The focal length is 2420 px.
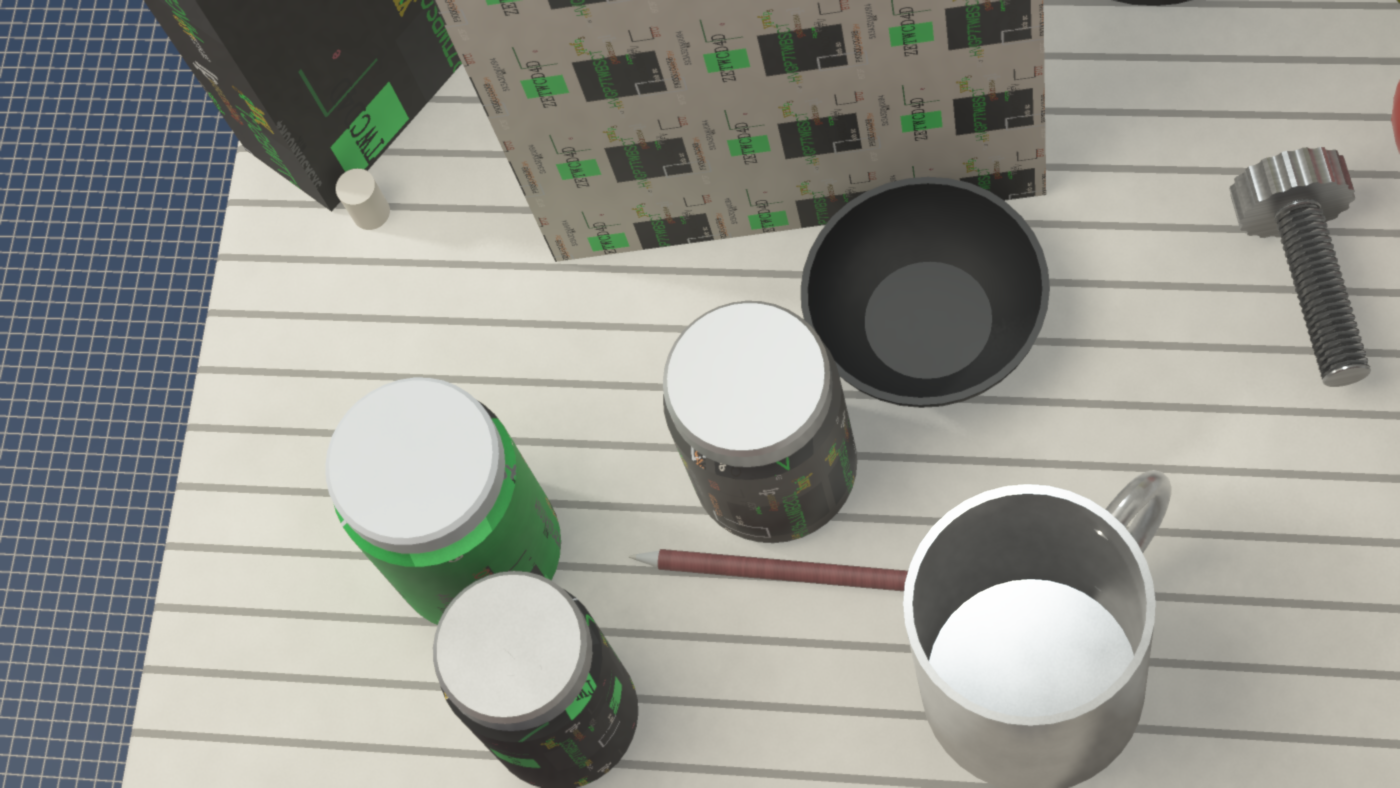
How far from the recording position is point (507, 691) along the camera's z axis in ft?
2.86

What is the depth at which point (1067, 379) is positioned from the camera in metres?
1.00

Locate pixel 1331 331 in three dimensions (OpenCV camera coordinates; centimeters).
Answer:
(25.0, -2.5, 95.8)

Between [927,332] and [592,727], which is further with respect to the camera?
[927,332]

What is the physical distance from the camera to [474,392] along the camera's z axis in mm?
1036

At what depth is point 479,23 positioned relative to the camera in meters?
0.86

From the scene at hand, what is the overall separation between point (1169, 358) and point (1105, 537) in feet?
0.48

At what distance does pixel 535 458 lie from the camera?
3.350 feet

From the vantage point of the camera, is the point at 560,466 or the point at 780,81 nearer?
the point at 780,81

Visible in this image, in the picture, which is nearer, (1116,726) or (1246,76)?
(1116,726)

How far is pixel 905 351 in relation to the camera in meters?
1.01

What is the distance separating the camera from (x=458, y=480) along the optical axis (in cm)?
89.7

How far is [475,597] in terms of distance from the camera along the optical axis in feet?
2.91

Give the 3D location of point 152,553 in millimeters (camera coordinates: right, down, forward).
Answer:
(-446, 130, 1967)

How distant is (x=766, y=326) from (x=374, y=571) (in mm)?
214

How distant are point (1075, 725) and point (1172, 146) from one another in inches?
11.71

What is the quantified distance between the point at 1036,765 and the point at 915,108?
0.850ft
